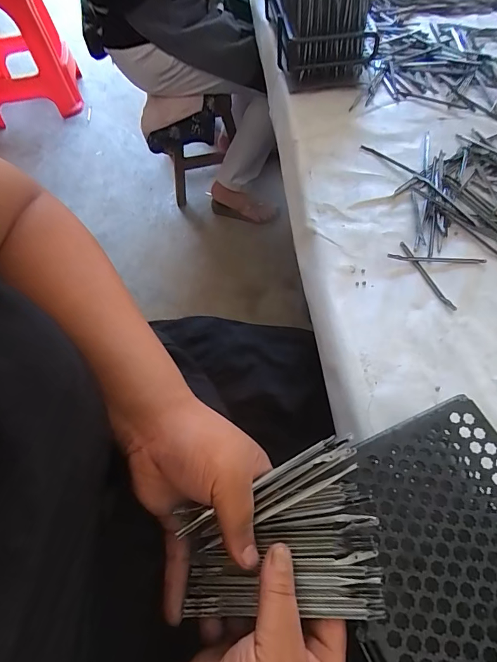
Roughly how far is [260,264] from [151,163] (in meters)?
0.60

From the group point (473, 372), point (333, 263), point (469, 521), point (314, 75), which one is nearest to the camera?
point (469, 521)

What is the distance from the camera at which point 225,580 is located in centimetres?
24.0

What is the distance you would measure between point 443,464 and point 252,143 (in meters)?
1.10

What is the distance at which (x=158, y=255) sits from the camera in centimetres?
121.8

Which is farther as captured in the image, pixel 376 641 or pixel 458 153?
pixel 458 153

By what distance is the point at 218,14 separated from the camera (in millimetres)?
910

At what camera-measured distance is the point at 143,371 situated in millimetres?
263

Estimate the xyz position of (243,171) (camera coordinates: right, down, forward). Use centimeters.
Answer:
(-1.3, -49.2, 122.6)

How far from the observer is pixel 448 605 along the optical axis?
0.701ft

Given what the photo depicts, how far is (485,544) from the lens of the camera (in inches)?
9.03

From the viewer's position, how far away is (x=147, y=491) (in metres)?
0.26

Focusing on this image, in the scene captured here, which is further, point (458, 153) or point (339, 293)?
point (458, 153)

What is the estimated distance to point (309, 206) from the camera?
0.55 metres

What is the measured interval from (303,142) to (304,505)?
0.57 m

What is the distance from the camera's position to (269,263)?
3.653ft

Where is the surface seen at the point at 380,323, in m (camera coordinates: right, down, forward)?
(0.152, -0.008, 0.437)

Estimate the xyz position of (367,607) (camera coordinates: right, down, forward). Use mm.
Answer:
(69, 159, 210)

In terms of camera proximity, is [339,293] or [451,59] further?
[451,59]

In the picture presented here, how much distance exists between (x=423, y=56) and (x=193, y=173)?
749mm

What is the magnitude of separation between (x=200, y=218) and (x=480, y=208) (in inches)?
36.52

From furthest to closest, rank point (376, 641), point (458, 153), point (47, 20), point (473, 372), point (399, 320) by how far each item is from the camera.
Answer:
point (47, 20) > point (458, 153) > point (399, 320) > point (473, 372) > point (376, 641)

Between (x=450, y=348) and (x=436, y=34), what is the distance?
671 mm
